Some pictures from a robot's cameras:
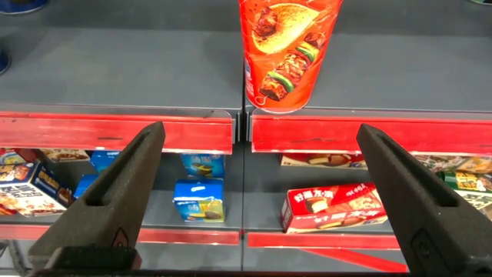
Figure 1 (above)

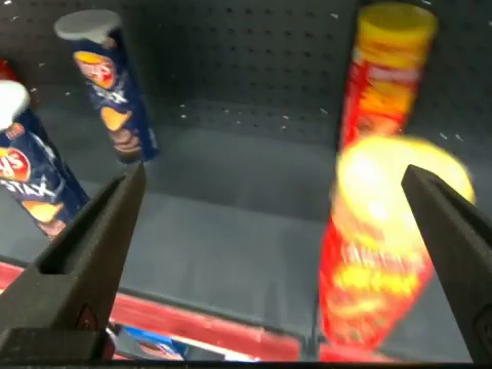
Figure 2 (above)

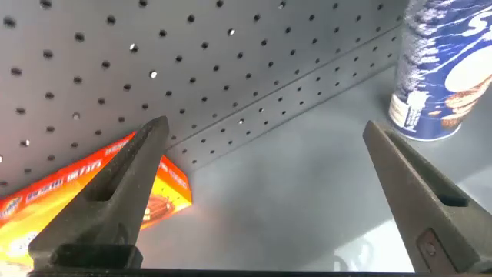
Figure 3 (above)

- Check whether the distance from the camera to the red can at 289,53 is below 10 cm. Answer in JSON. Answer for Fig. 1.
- {"value": false}
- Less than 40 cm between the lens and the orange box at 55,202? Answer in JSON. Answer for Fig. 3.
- {"value": true}
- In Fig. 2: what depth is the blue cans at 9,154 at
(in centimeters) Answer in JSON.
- {"value_cm": 28.7}
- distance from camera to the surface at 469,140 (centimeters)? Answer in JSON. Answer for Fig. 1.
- {"value_cm": 25.0}
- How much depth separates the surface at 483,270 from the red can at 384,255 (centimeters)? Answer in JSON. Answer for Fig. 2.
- {"value_cm": 12.1}
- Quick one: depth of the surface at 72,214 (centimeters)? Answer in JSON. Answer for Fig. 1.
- {"value_cm": 7.3}
